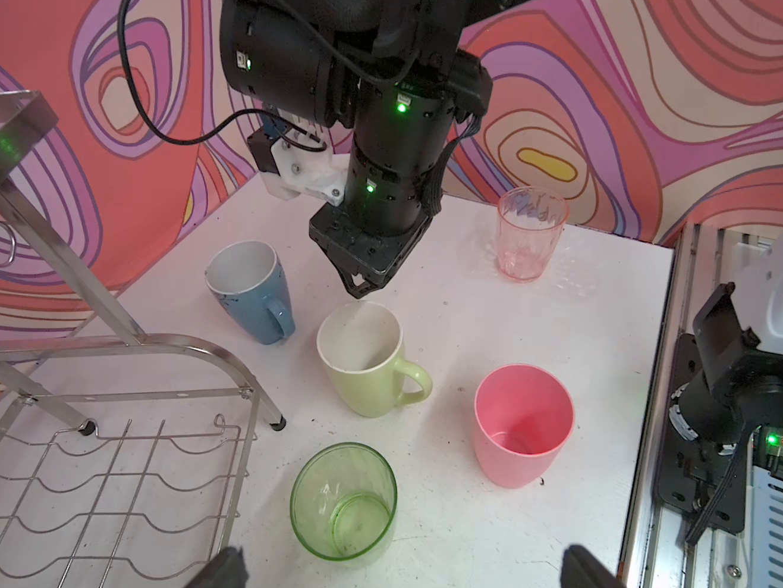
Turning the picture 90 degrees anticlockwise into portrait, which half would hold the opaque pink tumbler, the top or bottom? top
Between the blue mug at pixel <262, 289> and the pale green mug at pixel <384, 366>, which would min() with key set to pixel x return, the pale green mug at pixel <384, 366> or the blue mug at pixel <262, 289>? the blue mug
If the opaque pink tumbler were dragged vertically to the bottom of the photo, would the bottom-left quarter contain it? no
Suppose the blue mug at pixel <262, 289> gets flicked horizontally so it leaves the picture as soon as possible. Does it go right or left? left
